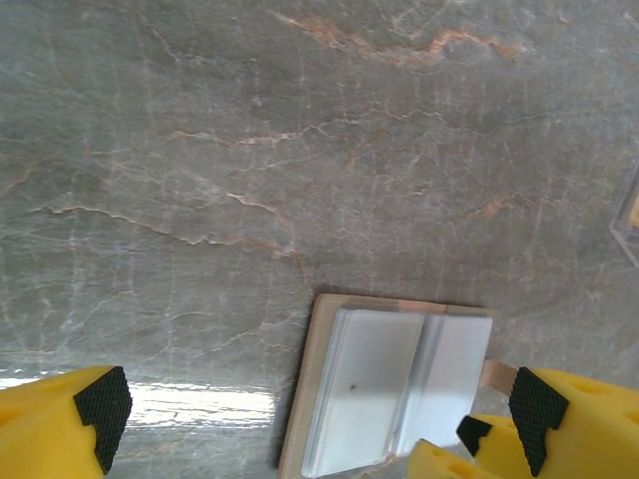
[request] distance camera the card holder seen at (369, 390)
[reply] 22.0 cm
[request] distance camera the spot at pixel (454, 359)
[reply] 25.7 cm
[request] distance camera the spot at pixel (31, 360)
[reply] 14.1 cm
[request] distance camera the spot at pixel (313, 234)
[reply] 19.5 cm
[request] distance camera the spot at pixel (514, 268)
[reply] 29.6 cm
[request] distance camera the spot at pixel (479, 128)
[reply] 24.6 cm
